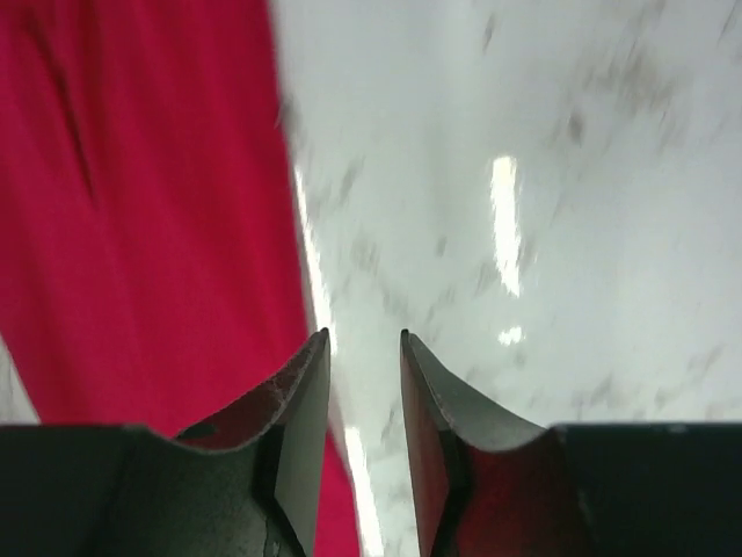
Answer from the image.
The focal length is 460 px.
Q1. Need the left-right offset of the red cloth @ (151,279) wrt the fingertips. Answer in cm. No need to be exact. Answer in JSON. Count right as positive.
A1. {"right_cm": -12}

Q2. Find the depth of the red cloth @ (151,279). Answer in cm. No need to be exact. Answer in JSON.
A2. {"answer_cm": 25}

